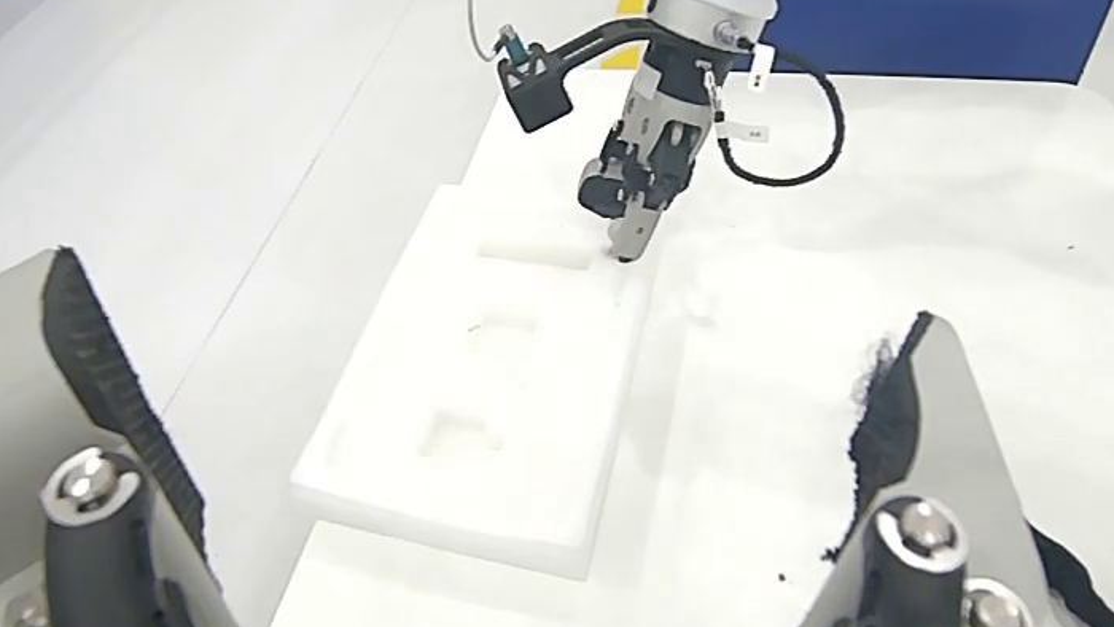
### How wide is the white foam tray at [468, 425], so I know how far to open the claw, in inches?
Close to 7.9 inches.

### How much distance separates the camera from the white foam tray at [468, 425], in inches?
Maybe 20.6 inches.

